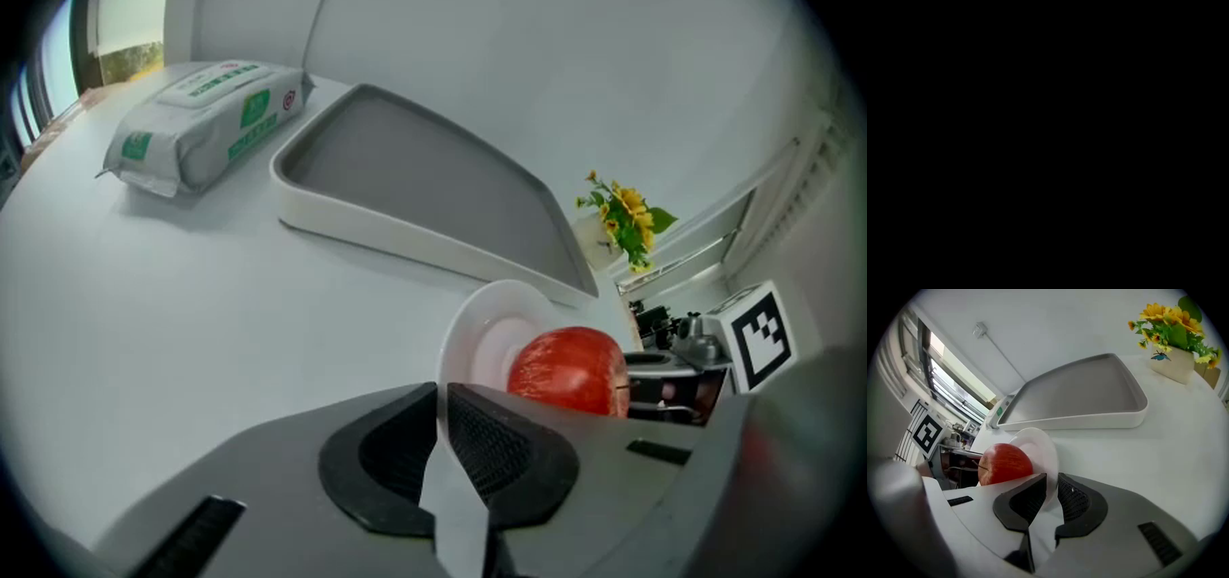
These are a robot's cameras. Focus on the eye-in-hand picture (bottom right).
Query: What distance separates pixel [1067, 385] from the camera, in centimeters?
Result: roughly 20.4 centimeters
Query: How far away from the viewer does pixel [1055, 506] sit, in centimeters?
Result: roughly 10.4 centimeters
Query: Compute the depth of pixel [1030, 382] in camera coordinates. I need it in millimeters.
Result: roughly 364 millimeters
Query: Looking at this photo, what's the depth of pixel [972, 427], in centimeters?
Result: roughly 235.6 centimeters
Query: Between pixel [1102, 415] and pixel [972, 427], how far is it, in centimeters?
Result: roughly 362.2 centimeters
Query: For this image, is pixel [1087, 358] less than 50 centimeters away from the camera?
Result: yes
